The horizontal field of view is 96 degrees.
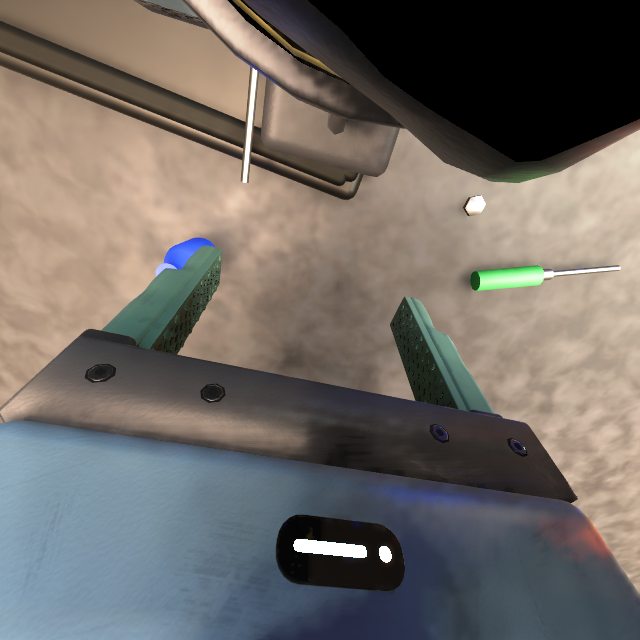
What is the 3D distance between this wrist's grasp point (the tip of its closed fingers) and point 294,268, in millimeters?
266

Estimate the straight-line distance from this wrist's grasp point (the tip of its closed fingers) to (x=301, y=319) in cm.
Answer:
29.4

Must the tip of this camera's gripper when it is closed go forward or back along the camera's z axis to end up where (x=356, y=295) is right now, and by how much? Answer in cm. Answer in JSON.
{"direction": "forward", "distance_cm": 27.6}

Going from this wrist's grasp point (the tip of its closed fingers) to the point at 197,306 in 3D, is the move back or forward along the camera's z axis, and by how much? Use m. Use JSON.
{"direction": "back", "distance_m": 0.035}

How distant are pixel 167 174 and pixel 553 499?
43.7 cm

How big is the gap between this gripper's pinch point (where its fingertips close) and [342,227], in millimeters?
259

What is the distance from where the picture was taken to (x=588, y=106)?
0.026 meters

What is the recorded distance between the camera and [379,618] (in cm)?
3.7

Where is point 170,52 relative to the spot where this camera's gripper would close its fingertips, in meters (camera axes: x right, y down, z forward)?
(-0.144, -0.248, 0.133)

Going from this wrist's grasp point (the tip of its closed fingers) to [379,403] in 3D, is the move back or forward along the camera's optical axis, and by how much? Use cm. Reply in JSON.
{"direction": "back", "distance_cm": 8.4}

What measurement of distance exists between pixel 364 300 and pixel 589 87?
0.407m

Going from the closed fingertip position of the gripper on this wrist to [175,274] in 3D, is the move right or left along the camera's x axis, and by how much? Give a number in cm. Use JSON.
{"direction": "left", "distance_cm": 5.1}

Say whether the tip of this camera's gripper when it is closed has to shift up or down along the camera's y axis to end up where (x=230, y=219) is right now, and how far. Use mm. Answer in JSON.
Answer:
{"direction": "up", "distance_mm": 116}

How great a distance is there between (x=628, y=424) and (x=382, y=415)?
0.767m

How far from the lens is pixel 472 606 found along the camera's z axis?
0.133ft

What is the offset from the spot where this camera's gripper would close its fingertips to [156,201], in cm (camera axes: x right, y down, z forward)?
(-20.6, -13.6, 21.8)

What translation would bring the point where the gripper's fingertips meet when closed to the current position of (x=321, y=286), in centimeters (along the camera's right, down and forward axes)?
(0.6, -3.3, 27.0)

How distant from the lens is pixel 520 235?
392 millimetres

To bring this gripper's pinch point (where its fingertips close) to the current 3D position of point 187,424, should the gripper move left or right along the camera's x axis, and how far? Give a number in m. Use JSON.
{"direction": "left", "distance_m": 0.020}

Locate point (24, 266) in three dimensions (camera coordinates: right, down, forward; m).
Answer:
(-0.414, -0.075, 0.405)
